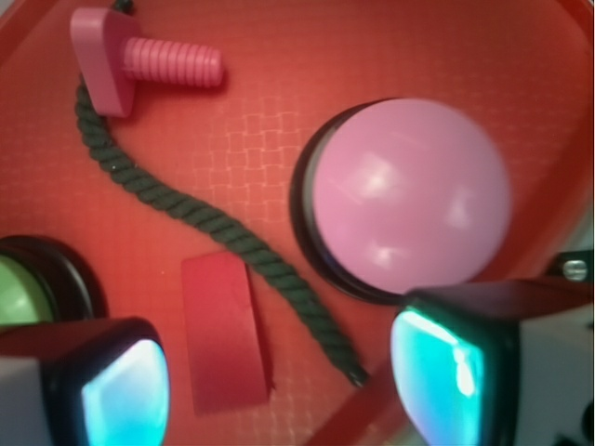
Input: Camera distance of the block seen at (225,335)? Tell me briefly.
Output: The z-distance from the camera to the block seen at (225,335) is 12.8 cm.
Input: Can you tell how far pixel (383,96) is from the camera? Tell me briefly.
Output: Pixel (383,96) appears at a camera distance of 14.4 cm.
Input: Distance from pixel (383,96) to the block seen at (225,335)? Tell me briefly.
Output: The 3D distance between the block seen at (225,335) and pixel (383,96) comes to 13.1 cm.
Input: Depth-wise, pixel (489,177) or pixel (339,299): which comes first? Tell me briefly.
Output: Looking at pixel (489,177) and pixel (339,299), what sits nearer the lens is pixel (489,177).
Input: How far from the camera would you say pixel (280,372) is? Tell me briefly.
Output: The estimated depth of pixel (280,372) from the camera is 14.0 cm.
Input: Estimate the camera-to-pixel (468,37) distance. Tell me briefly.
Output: The z-distance from the camera to pixel (468,37) is 14.3 cm.
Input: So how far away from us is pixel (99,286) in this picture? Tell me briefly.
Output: The camera is separated from pixel (99,286) by 14.8 cm.
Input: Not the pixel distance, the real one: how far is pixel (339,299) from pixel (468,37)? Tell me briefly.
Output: The direct distance between pixel (339,299) and pixel (468,37) works out to 14.4 cm.
